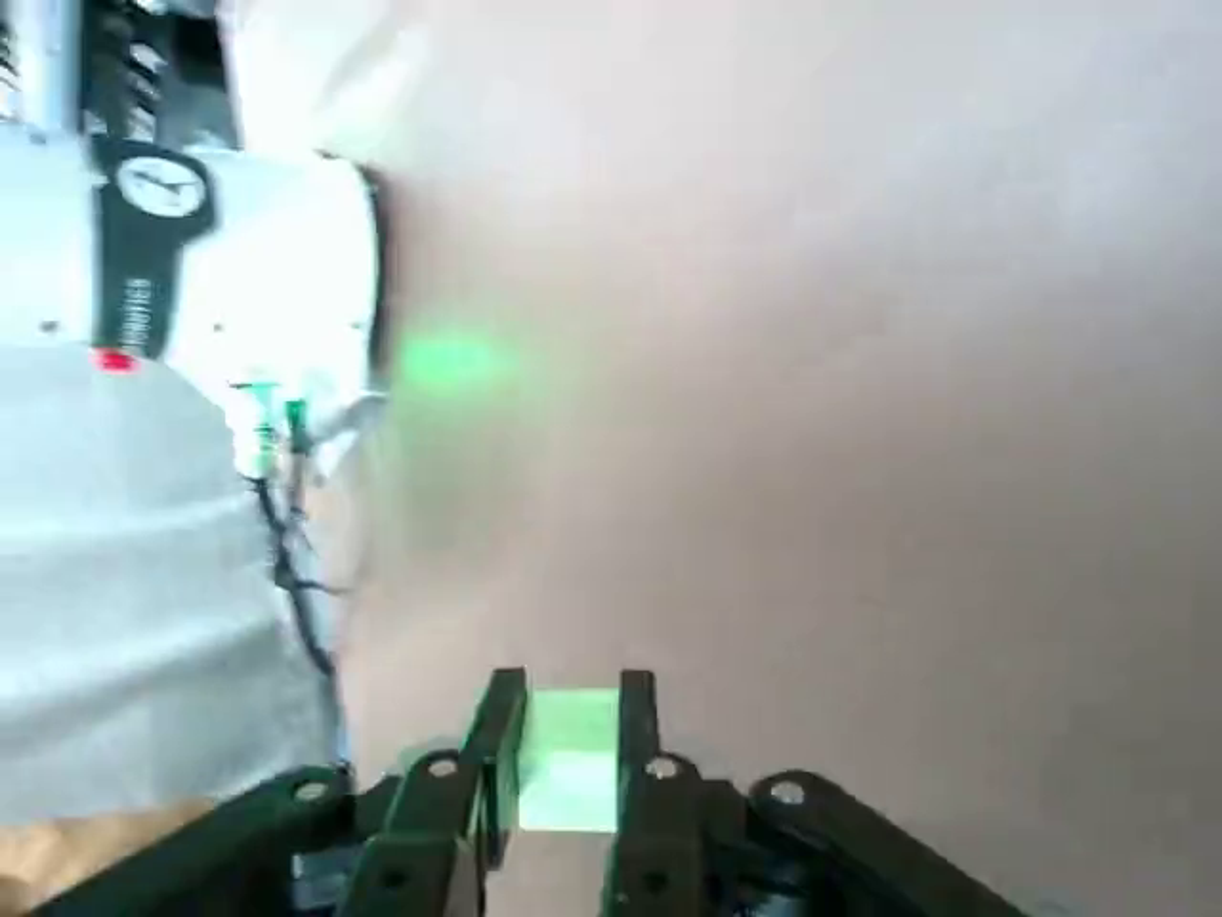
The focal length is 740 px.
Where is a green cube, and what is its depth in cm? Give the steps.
Location: (569, 768)
Edge pixels: (567, 831), (570, 689)
Apparent size = sqrt((570 - 567)**2 + (831 - 689)**2) = 142 px
Physical size ~ 2.6 cm
Depth = focal length * physical size / apparent size = 740 * 2.6 / 142 = 13.5 cm
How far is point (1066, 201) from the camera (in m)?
0.163
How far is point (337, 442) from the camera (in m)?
0.543
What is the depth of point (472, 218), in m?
0.374
